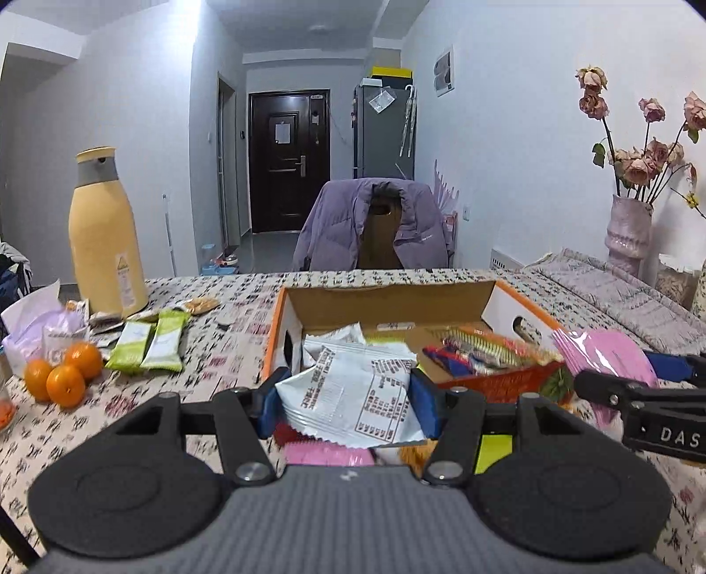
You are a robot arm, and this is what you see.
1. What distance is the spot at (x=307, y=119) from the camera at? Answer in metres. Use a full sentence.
The camera is separated from the spot at (x=307, y=119) by 4.20 meters.
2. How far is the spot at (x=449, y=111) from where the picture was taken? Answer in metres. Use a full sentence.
In this image, the depth of the spot at (x=449, y=111) is roughly 1.99 meters.
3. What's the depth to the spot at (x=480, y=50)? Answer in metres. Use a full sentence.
The depth at the spot at (x=480, y=50) is 1.40 meters.
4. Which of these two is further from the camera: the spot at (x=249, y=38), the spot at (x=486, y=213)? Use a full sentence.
As for the spot at (x=249, y=38) and the spot at (x=486, y=213), the farther away is the spot at (x=249, y=38).
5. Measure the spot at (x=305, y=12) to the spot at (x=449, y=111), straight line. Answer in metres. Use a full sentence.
Between the spot at (x=305, y=12) and the spot at (x=449, y=111), the distance is 2.06 meters.
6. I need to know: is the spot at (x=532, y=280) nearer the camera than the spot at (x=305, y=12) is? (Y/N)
Y
